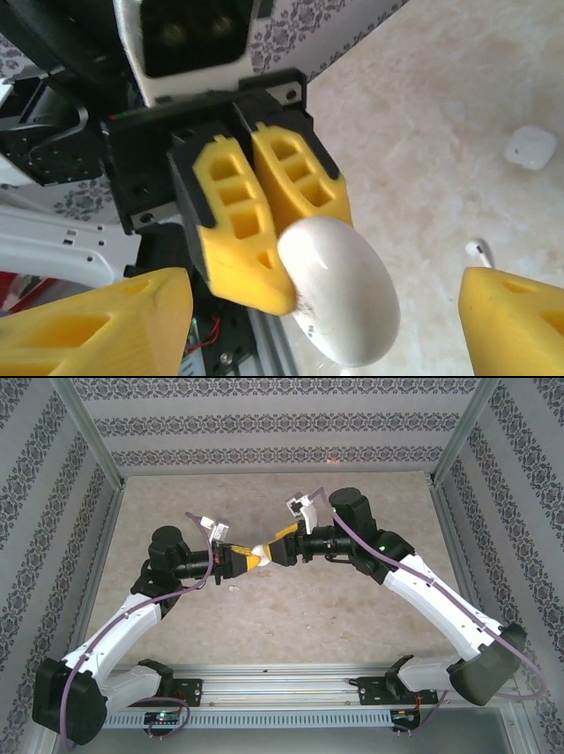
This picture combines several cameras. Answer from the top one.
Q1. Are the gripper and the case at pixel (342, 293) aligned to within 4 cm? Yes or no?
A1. Yes

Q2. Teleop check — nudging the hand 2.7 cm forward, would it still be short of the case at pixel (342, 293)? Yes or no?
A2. No

